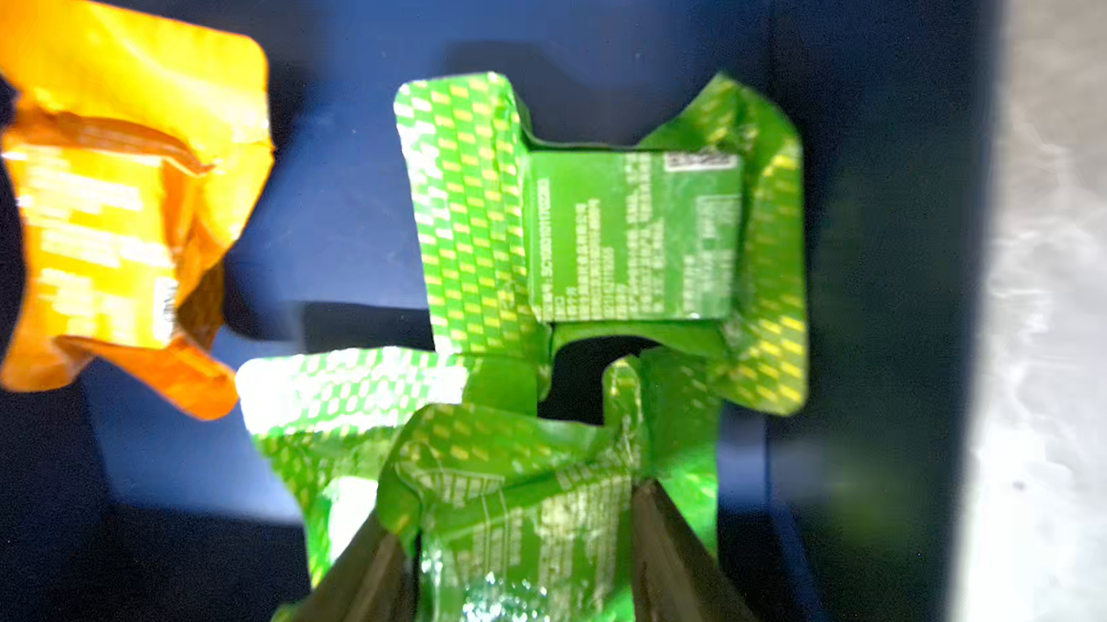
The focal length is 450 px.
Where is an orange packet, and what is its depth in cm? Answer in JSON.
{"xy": [136, 138], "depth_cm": 9.6}
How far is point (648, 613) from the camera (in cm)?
6.5
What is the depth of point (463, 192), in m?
0.097
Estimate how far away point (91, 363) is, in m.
0.129
